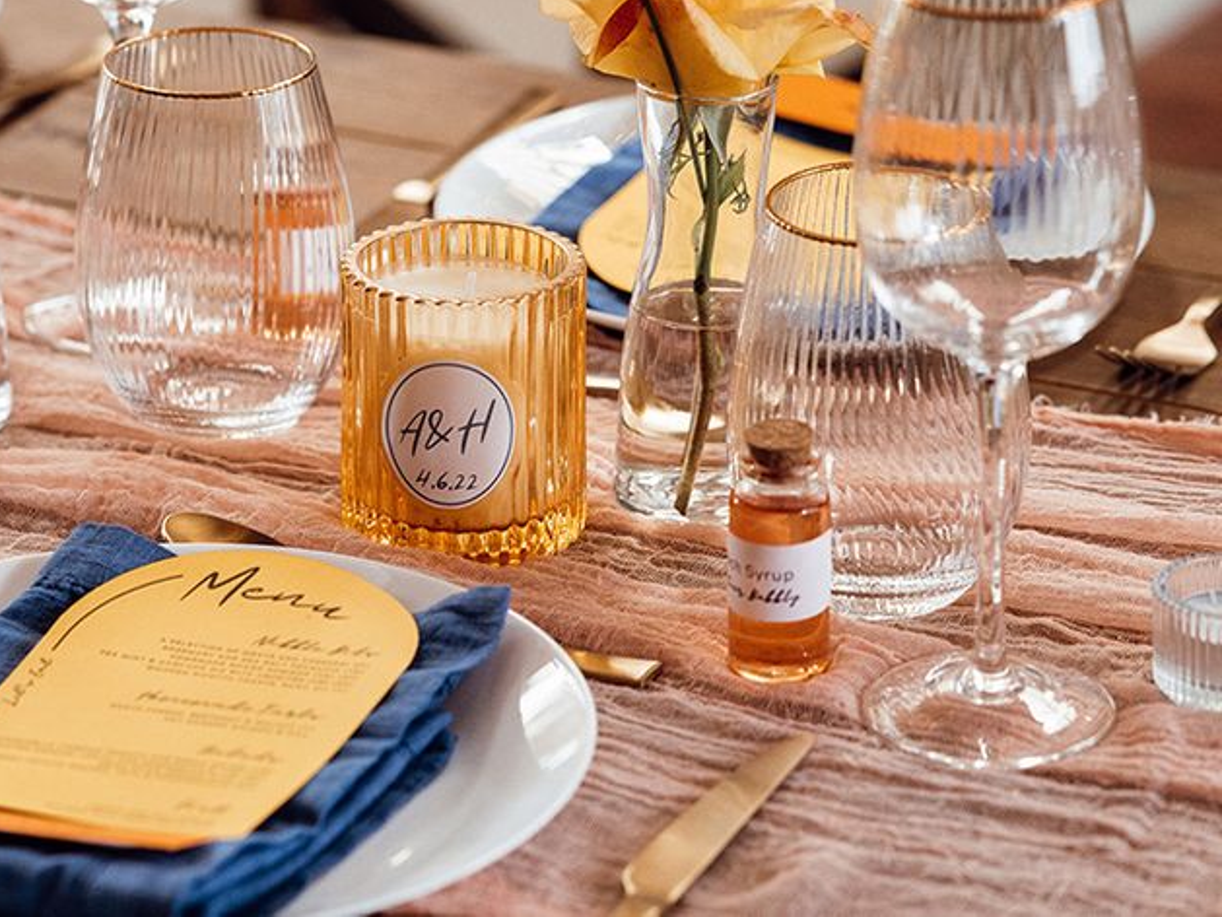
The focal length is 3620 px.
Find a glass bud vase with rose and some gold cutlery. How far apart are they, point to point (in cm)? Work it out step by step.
Glass bud vase with rose: at (690, 70), depth ≈ 102.8 cm
Gold cutlery: at (245, 535), depth ≈ 106.2 cm
Gap in the image plane ≈ 18.6 cm
Depth gap = 106.2 - 102.8 = 3.4 cm
Total distance = √(gap in the image plane² + depth gap²) = √(18.6² + 3.4²) = 18.9 cm
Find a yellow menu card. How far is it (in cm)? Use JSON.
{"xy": [168, 708], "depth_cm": 94.9}
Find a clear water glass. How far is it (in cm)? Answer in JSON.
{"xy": [995, 267], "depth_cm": 91.9}
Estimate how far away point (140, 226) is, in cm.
113.1
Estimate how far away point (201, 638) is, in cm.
98.0
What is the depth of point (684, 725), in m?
0.980
